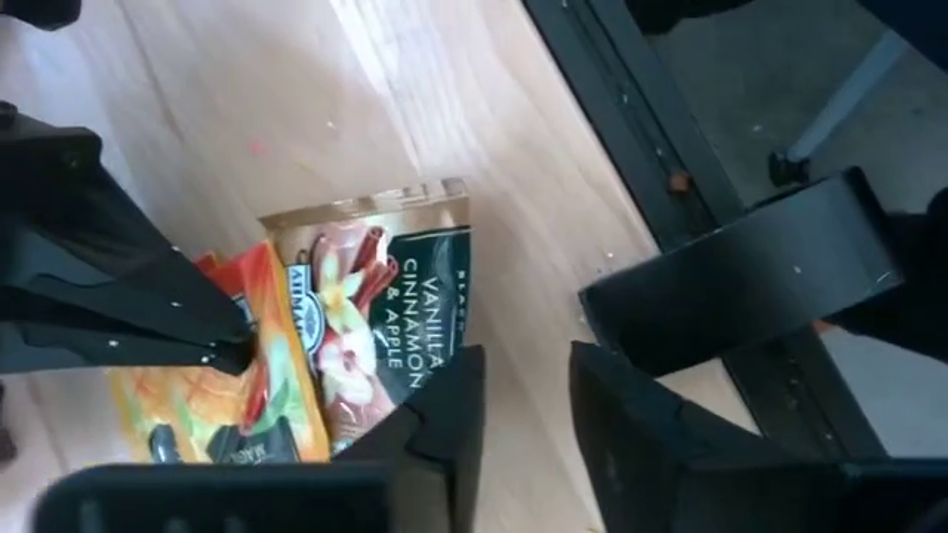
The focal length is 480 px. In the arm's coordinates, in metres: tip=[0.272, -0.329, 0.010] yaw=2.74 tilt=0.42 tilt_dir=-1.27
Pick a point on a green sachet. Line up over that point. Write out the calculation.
Green sachet: at (388, 317)
Where the gripper would land: (531, 345)
Error right in the image ~ -0.036 m
Error up in the image ~ 0.006 m
Image right, in the arm's axes = (cos(yaw), sin(yaw)) = (cos(2.74), sin(2.74)) = (-0.920, 0.391)
Image up, in the arm's axes = (-sin(yaw), cos(yaw)) = (-0.391, -0.920)
Move = error right * image right + error up * image up = -0.036 * (-0.920, 0.391) + 0.006 * (-0.391, -0.920) = (0.031, -0.020) m
New position = tip + move = (0.272, -0.329) + (0.031, -0.020) = (0.303, -0.349) m
Length of the move = sqrt(0.031**2 + (-0.020)**2) = 0.037 m
Lined up to begin with (within 0.02 m)? 0.037 >= 0.02, so no
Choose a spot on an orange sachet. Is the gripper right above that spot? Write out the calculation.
Orange sachet: at (245, 388)
Where the gripper would land: (531, 345)
Error right in the image ~ -0.090 m
Error up in the image ~ -0.019 m
Image right, in the arm's axes = (cos(yaw), sin(yaw)) = (cos(2.74), sin(2.74)) = (-0.920, 0.391)
Image up, in the arm's axes = (-sin(yaw), cos(yaw)) = (-0.391, -0.920)
Move = error right * image right + error up * image up = -0.090 * (-0.920, 0.391) + (-0.019) * (-0.391, -0.920) = (0.090, -0.018) m
New position = tip + move = (0.272, -0.329) + (0.090, -0.018) = (0.362, -0.347) m
Length of the move = sqrt(0.090**2 + (-0.018)**2) = 0.092 m
Lined up (within 0.02 m)? 0.092 >= 0.02, so no
